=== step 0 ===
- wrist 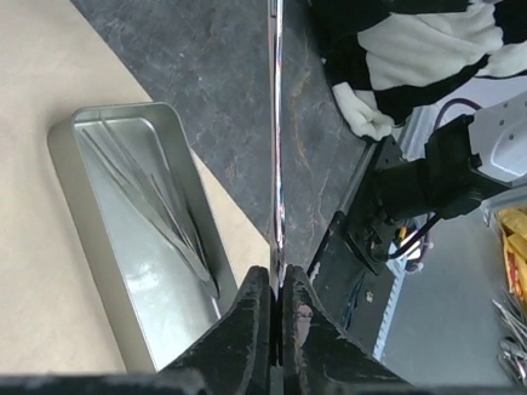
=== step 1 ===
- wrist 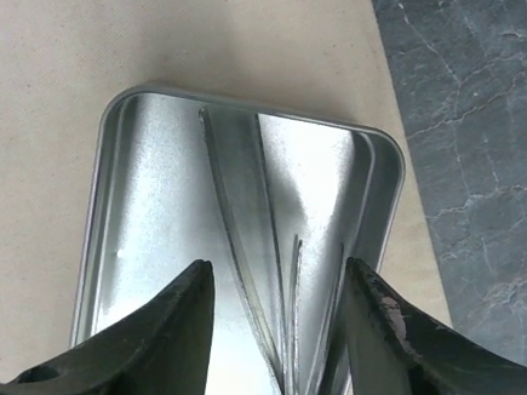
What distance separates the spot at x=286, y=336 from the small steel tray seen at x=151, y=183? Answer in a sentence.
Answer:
Taking depth into account, the spot at x=286, y=336 and the small steel tray seen at x=151, y=183 are 74 mm apart.
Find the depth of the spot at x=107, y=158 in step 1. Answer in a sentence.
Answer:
Relative to the camera, the spot at x=107, y=158 in step 1 sits at a depth of 169 mm.
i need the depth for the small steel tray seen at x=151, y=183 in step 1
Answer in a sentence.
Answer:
The range from the camera to the small steel tray seen at x=151, y=183 in step 1 is 174 mm.
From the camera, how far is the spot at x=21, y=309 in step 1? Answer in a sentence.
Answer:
The estimated depth of the spot at x=21, y=309 in step 1 from the camera is 181 mm.
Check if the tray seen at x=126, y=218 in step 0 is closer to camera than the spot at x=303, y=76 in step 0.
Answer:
Yes.
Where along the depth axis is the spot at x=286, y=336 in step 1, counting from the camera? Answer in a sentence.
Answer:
The spot at x=286, y=336 in step 1 appears at a camera distance of 192 mm.
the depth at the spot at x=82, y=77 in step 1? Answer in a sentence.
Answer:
As far as I can tell, the spot at x=82, y=77 in step 1 is 164 mm from the camera.
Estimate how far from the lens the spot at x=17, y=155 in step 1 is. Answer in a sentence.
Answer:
The spot at x=17, y=155 in step 1 is at a depth of 169 mm.
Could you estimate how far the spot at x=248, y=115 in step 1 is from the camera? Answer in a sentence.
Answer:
The spot at x=248, y=115 in step 1 has a depth from the camera of 170 mm.
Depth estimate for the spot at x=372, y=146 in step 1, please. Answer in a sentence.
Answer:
The camera sees the spot at x=372, y=146 in step 1 at a depth of 175 mm.
